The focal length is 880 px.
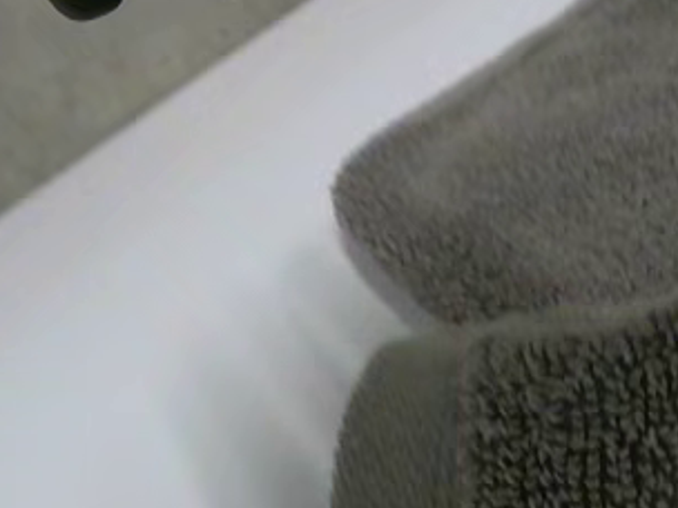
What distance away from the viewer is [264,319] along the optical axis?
35.1 cm

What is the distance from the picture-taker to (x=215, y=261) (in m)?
0.403

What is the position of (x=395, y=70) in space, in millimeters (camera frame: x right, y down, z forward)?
(31, -99, 466)

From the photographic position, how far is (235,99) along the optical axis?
540 millimetres

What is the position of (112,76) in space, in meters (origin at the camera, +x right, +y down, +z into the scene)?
(-0.148, -0.117, 0.583)

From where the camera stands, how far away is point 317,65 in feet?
1.703

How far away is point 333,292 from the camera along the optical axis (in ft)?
1.131

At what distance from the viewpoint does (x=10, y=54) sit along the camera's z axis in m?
0.553

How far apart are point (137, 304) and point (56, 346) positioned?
0.039 meters

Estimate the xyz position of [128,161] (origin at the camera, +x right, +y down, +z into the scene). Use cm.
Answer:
(-12.7, -5.7, 54.4)

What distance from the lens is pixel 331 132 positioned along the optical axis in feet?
1.470

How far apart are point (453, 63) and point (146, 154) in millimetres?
202

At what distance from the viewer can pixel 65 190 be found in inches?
21.94

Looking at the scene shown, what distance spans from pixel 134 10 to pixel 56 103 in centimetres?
7.8

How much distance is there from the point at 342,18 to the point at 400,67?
0.109 meters

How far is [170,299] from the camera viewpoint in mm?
394
